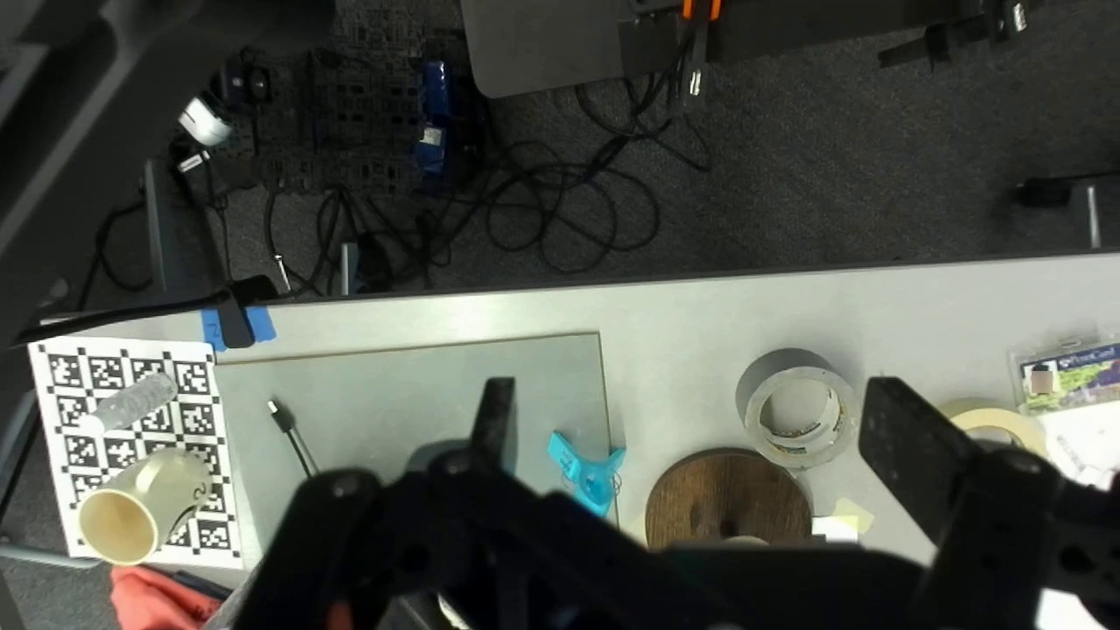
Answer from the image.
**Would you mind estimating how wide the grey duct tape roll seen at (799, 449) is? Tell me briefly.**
Probably around 101 millimetres.

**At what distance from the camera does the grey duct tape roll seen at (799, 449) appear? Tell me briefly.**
Depth: 619 millimetres.

